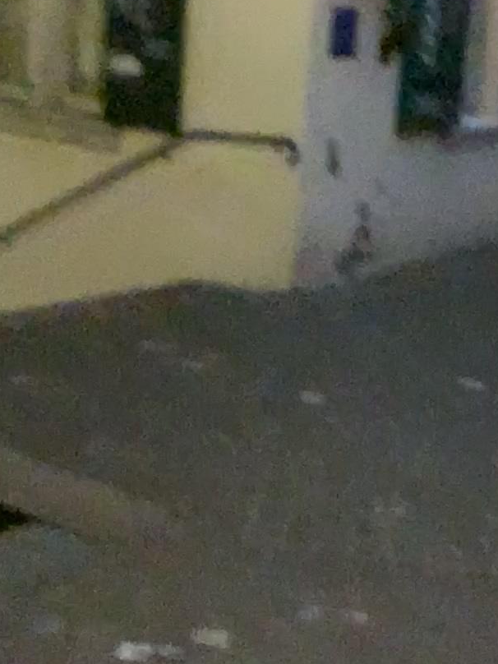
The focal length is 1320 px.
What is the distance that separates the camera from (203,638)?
338cm

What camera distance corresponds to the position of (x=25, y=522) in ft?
13.8

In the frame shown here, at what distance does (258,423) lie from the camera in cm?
500

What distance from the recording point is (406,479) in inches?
185
